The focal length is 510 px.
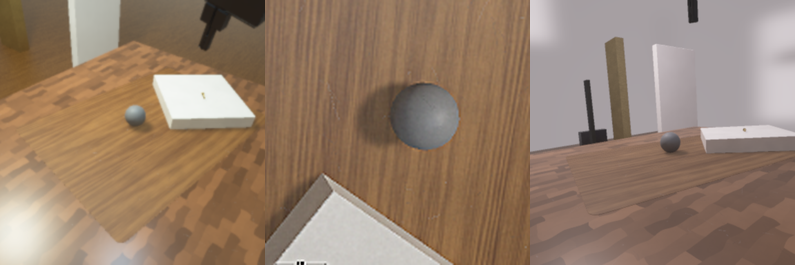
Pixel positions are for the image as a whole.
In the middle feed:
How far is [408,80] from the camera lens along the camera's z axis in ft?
1.505

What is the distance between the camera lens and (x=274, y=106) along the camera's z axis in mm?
417

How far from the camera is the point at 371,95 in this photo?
0.449 m

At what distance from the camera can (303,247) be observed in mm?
429

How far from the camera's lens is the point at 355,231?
0.444 metres

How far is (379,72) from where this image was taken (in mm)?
445
